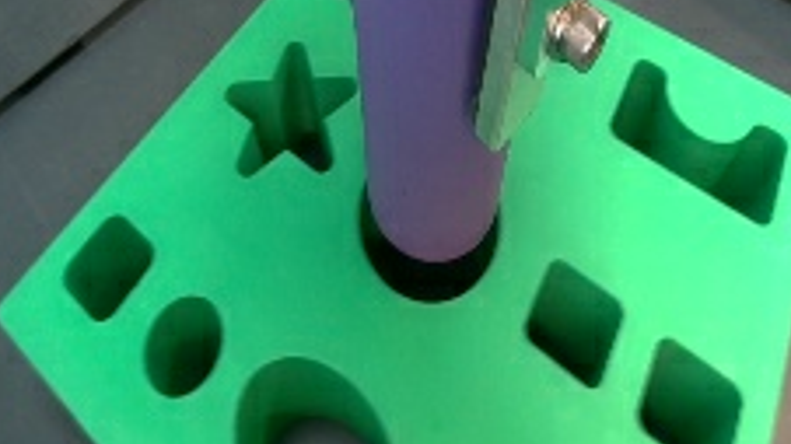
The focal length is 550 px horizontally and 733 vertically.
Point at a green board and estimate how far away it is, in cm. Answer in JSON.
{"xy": [600, 407], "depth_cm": 17.0}
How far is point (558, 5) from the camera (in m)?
0.113
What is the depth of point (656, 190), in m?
0.206
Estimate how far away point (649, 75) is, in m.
0.238
